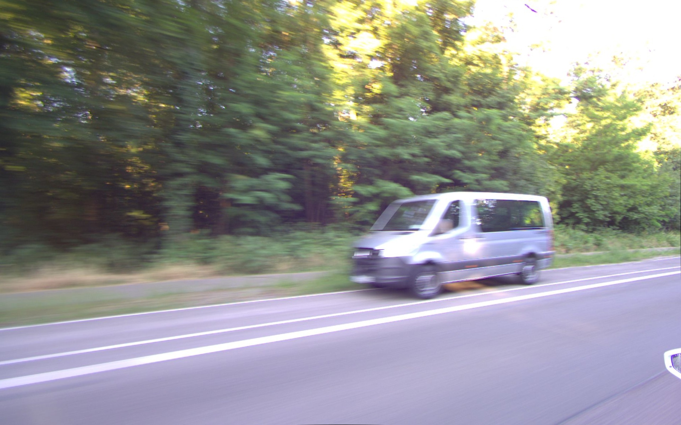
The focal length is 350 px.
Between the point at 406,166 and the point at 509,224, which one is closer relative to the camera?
the point at 509,224

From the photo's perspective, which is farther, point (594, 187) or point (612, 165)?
point (612, 165)

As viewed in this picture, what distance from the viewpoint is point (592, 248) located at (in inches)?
716

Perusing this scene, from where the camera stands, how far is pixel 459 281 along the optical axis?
9274mm

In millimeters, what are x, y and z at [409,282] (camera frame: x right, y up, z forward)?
(1346, -1305, 7085)

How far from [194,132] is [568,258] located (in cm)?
1623

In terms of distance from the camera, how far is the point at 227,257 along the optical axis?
36.8 ft

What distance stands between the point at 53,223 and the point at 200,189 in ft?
18.8

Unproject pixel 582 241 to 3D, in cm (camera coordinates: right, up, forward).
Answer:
(1468, -154, 2137)

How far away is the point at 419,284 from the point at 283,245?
24.1ft

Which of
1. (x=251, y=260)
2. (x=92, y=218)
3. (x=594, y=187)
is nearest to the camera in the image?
(x=251, y=260)

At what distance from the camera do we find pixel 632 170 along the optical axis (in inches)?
1149

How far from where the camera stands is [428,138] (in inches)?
631

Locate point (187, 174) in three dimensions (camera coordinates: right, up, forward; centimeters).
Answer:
(-502, 125, 1123)

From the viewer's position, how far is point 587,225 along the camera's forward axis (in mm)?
24977

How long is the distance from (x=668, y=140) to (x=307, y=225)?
158 feet

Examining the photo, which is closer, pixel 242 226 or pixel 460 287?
pixel 460 287

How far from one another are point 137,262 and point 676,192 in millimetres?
41196

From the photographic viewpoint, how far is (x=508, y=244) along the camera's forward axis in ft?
28.6

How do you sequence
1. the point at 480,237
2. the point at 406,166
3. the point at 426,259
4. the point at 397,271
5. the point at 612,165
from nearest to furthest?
the point at 397,271
the point at 426,259
the point at 480,237
the point at 406,166
the point at 612,165

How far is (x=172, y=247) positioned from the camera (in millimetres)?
11553

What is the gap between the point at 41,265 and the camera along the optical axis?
10.1 m

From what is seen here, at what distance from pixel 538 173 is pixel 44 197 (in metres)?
22.6
